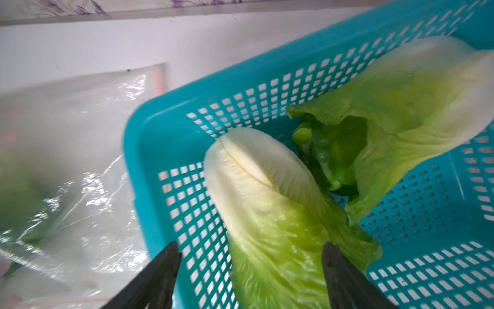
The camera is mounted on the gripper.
Tell me whether the cabbage at column 280, row 218 sits left of the fingers. True or false? False.
In which direction and by how much should the end effector translate sideways to align with the basket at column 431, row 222? 22 cm right.
